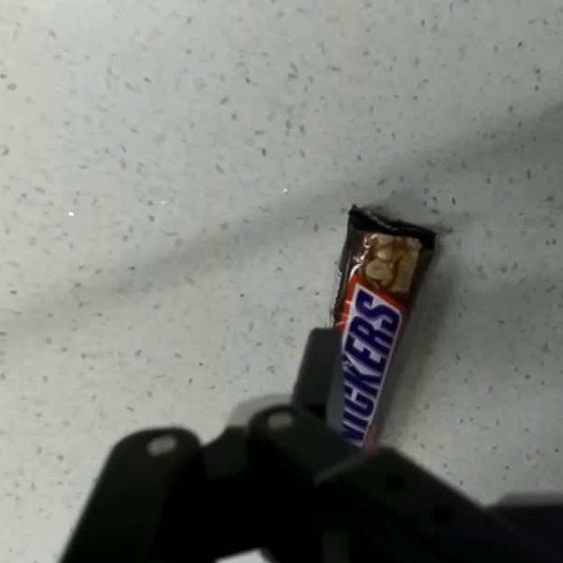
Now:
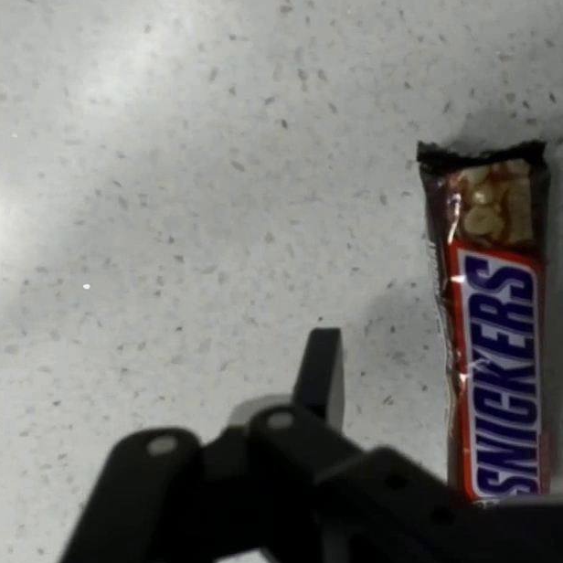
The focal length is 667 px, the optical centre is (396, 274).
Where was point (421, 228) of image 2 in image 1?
[336, 256]
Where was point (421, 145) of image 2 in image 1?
[355, 206]
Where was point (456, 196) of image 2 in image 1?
[366, 247]
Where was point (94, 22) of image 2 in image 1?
[149, 32]
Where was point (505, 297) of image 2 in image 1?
[377, 325]
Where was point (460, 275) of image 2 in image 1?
[352, 300]
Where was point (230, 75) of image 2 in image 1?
[237, 105]
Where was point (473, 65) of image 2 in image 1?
[408, 160]
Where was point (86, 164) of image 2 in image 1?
[105, 128]
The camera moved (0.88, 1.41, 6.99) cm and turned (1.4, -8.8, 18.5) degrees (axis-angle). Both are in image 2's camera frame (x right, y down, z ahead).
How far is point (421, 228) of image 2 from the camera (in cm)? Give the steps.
Match in image 1: (336, 256)
Lens distortion: small
Corrected for the turn = (336, 256) rotated by (-1.4, 8.8, -18.5) degrees = (437, 276)
Parallax in y = 276 - 228 = 48 px
Pixels from centre = 276 - 274 = 2 px
Depth = (focal length * move down - pixels from centre * move ahead) / parallax = (667 * 1.41 - 2 * 6.99) / 48 = (940.47 - 13.98) / 48 = 926.49 / 48 = 19.3 cm
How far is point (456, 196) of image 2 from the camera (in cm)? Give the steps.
Match in image 1: (366, 247)
Lens distortion: small
Corrected for the turn = (366, 247) rotated by (-1.4, 8.8, -18.5) degrees = (463, 257)
Parallax in y = 257 - 196 = 61 px
Pixels from centre = 257 - 274 = -17 px
Depth = (focal length * move down - pixels from centre * move ahead) / parallax = (667 * 1.41 - (-17) * 6.99) / 61 = (940.47 - (-118.83)) / 61 = 1059.3 / 61 = 17.4 cm
